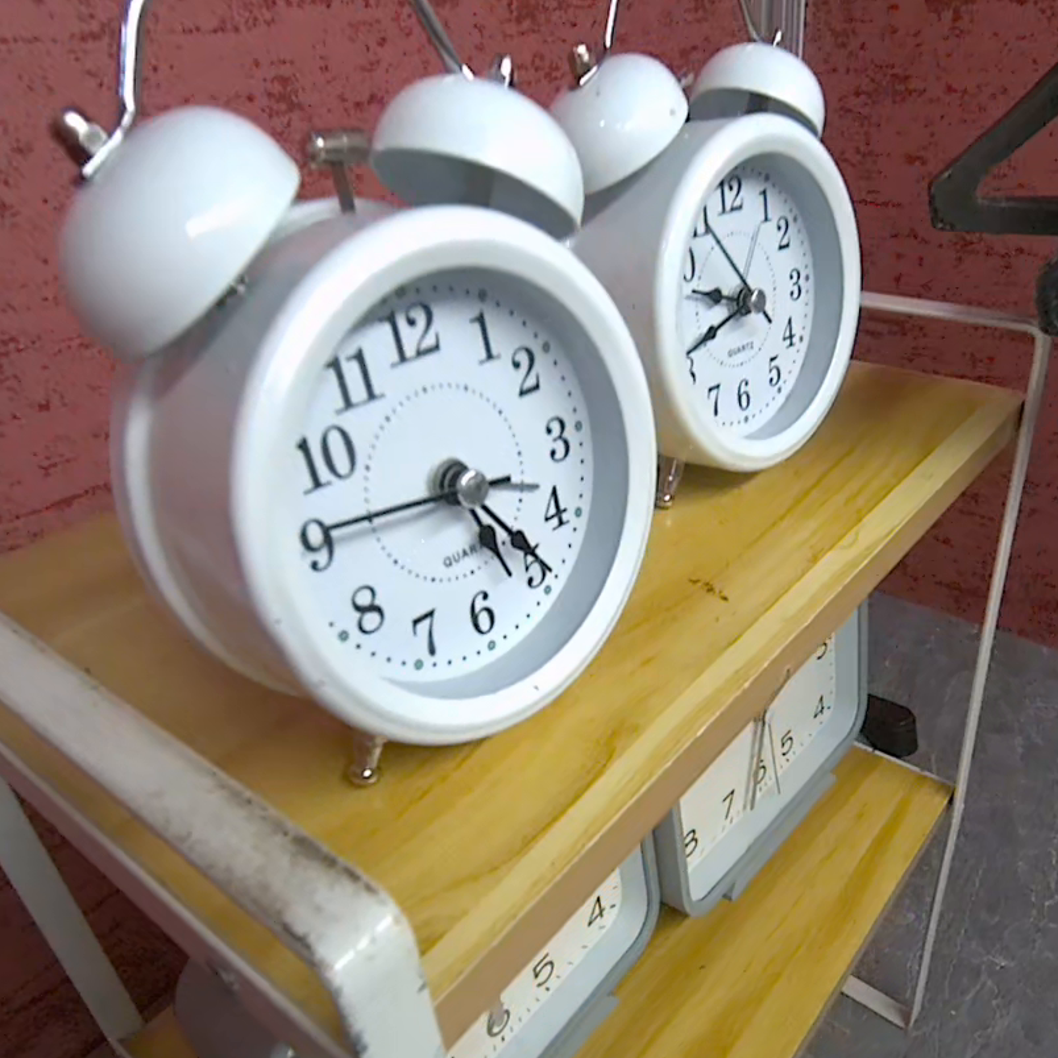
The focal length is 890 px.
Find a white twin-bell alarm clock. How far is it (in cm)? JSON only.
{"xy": [380, 415], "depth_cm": 14.5}
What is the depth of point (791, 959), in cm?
33.9
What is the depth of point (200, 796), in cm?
12.8
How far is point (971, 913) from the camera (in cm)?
55.2
